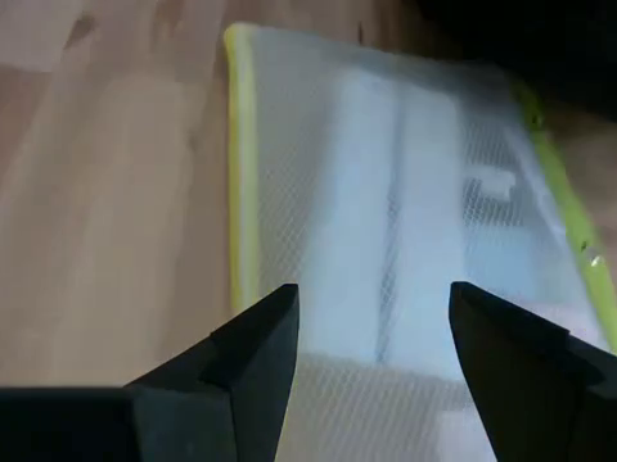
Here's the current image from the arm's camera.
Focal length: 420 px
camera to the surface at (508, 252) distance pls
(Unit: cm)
It's about 25.9 cm away.
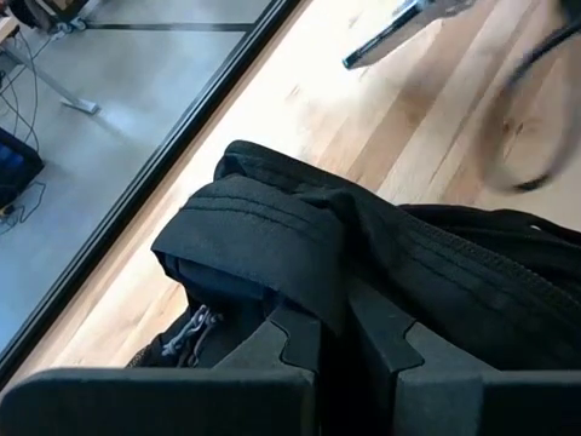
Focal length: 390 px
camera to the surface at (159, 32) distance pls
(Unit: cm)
It's about 312.4 cm away.
